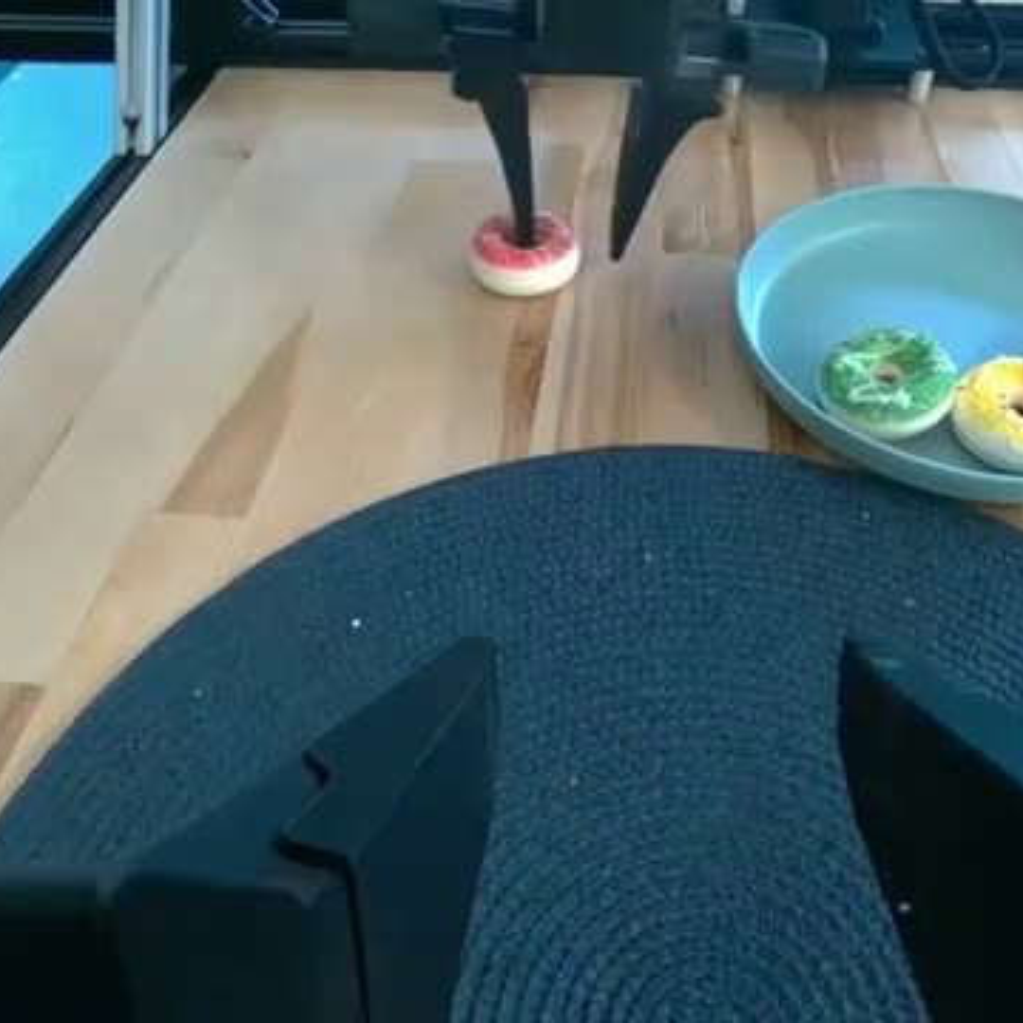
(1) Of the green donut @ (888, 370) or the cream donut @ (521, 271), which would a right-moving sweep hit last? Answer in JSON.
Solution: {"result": "the green donut"}
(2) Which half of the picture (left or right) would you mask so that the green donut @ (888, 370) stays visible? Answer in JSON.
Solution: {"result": "left"}
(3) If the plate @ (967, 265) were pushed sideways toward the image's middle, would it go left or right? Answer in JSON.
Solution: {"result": "left"}
